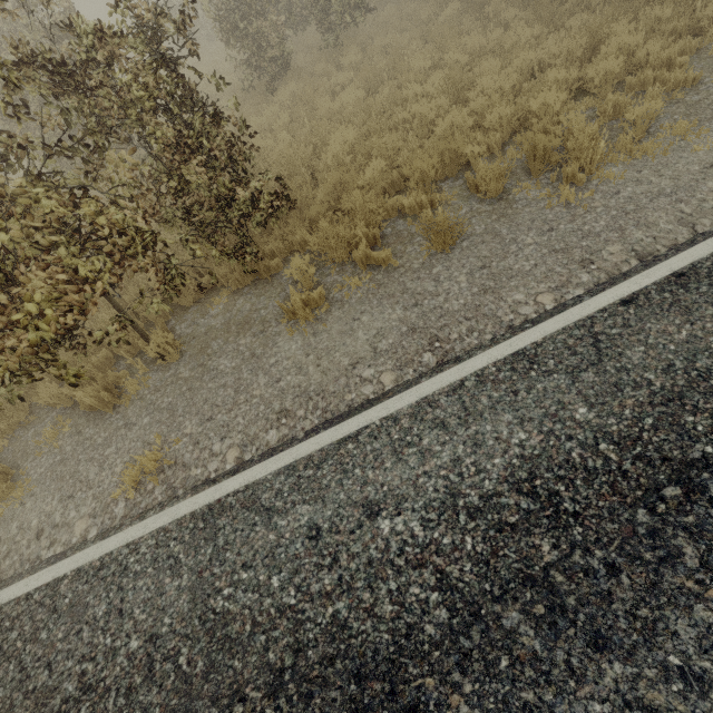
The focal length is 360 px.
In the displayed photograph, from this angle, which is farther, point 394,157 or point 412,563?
point 394,157

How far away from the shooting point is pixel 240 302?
5.76m

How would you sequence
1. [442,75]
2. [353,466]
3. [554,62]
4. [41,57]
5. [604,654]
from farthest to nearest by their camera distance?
[442,75] → [554,62] → [41,57] → [353,466] → [604,654]

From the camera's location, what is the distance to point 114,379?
5395 mm

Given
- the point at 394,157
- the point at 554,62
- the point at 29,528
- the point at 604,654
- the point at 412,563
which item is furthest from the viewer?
the point at 554,62

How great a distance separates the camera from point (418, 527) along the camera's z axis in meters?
2.89

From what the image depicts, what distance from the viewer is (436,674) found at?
234 centimetres

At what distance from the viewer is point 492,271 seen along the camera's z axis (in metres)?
4.50

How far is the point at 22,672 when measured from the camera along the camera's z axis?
3.21 m

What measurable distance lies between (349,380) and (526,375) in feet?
6.19

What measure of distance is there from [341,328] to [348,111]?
654 centimetres

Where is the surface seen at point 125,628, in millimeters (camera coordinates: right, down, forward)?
(-2045, 2410, 3154)

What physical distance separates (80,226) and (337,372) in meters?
3.47

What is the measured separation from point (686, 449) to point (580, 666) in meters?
1.68

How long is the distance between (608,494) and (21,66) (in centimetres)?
658

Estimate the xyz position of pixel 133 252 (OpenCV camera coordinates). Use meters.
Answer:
(-2.51, -1.17, 4.00)

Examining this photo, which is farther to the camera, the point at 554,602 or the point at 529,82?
the point at 529,82

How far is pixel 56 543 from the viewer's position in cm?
412

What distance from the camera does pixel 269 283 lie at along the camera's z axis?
5816 millimetres

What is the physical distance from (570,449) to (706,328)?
1.68 meters

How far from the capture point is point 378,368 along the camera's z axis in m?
4.18

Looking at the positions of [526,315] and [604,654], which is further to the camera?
[526,315]

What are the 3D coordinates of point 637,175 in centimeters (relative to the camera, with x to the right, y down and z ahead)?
(370, -238, 469)
